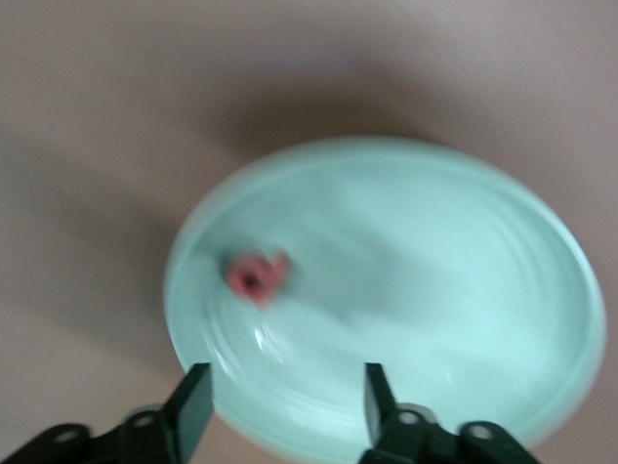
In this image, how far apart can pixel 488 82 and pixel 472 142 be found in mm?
23

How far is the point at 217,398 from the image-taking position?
8.53 inches

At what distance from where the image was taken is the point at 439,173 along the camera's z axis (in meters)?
0.14

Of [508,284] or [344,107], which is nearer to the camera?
[344,107]

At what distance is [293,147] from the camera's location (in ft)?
0.53

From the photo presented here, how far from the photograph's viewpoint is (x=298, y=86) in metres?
0.15

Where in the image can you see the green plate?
(465, 292)

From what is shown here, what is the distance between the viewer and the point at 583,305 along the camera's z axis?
165 mm

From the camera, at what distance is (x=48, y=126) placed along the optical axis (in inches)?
6.81

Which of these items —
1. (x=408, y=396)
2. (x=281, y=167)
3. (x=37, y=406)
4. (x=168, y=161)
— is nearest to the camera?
(x=281, y=167)

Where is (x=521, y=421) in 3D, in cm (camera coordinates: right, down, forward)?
(11.0, 9.8, 19.2)

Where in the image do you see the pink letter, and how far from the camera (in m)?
[257,276], 0.188 m

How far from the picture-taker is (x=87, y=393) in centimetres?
26.3

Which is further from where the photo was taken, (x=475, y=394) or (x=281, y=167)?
(x=475, y=394)

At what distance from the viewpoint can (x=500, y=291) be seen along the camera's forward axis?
177mm

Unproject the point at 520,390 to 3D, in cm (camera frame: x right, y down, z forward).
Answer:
(10.9, 8.1, 19.1)

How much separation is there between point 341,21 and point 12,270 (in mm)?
223

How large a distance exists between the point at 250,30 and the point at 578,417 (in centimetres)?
26.4

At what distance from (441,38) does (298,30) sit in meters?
0.05
